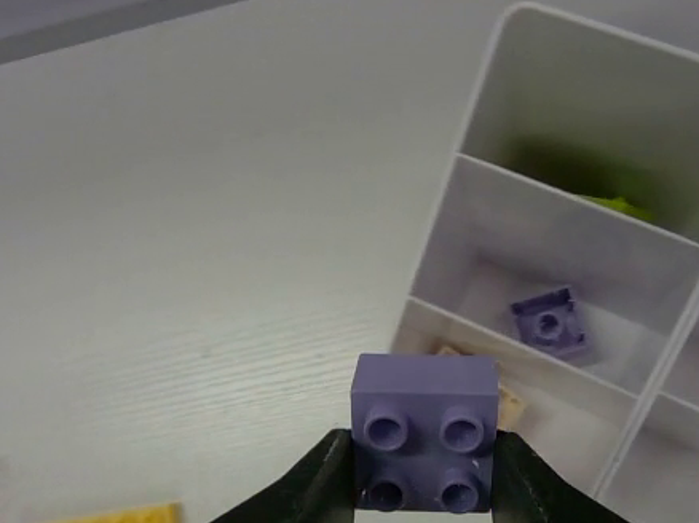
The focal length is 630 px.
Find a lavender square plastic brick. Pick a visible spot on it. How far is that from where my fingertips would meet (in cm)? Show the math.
Where the fingertips would meet: pixel (422, 445), depth: about 14.9 cm
Lavender square plastic brick: pixel (425, 408), depth: about 13.5 cm
Forward = object depth - fingertip depth = 13.5 - 14.9 = -1.4 cm
Right of the fingertips: about 0.1 cm
Down from the fingertips: about -1.0 cm
Distance = sqrt(forward^2 + right^2 + down^2) = sqrt((-1.4)^2 + 0.1^2 + (-1.0)^2) = 1.7 cm
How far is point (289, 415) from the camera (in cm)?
33.1
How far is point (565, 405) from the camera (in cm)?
30.5
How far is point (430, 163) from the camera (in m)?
0.343
